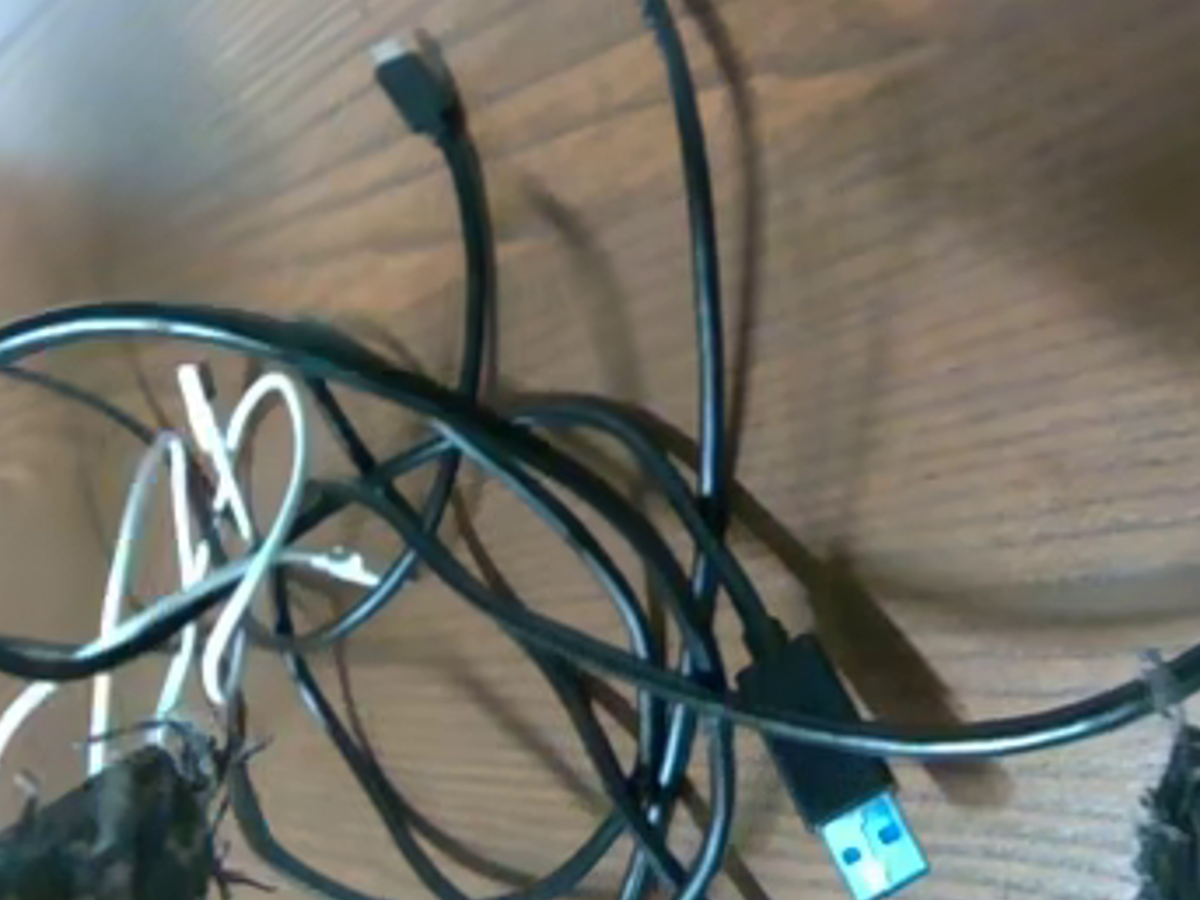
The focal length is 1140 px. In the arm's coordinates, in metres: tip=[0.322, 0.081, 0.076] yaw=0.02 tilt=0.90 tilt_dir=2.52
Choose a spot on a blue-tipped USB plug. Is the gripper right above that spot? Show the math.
Blue-tipped USB plug: at (862, 838)
Spot straight below the gripper: (1093, 720)
Gap right in the picture ≈ -0.037 m
Gap up in the picture ≈ -0.023 m
Picture right, in the arm's axes = (cos(yaw), sin(yaw)) = (cos(0.02), sin(0.02)) = (1.000, 0.020)
Picture up, in the arm's axes = (-sin(yaw), cos(yaw)) = (-0.020, 1.000)
Move = gap right × picture right + gap up × picture up = -0.037 × (1.000, 0.020) + (-0.023) × (-0.020, 1.000) = (-0.037, -0.024) m
New position = tip + move = (0.322, 0.081) + (-0.037, -0.024) = (0.285, 0.057) m
Distance to move = √((-0.037)² + (-0.024)²) = 0.044 m
Lined up (within 0.02 m)? 0.044 ≥ 0.02, so no
